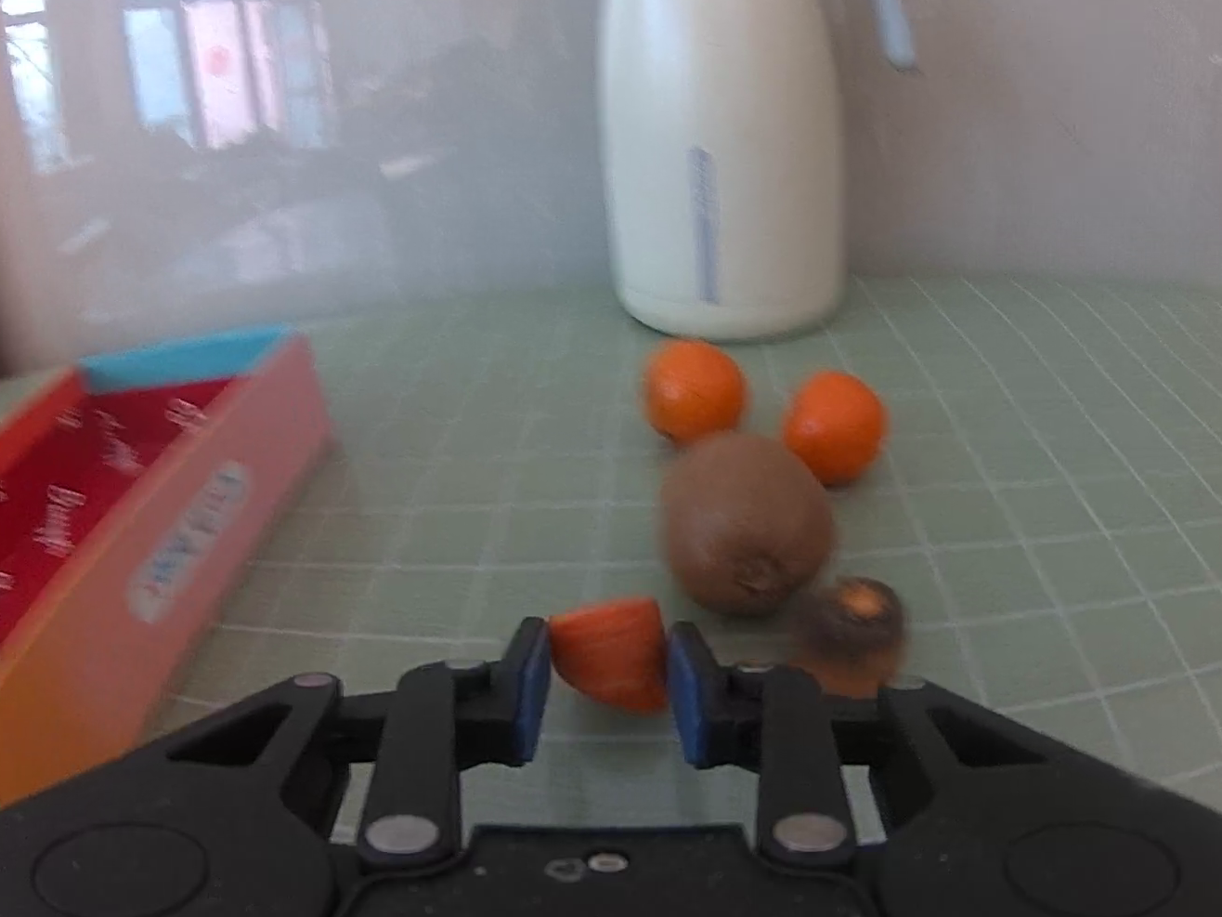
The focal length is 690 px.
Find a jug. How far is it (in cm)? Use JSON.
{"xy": [720, 111], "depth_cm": 29.0}
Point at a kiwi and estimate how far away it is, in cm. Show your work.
Position in the image: (746, 514)
Edges: (675, 576), (806, 466)
Apparent size = sqrt((806 - 675)**2 + (576 - 466)**2) = 171 px
Actual size ~ 4.8 cm
Distance = focal length * actual size / apparent size = 690 * 4.8 / 171 = 19.4 cm
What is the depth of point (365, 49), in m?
0.391
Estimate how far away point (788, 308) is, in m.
0.342
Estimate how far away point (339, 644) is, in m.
0.201
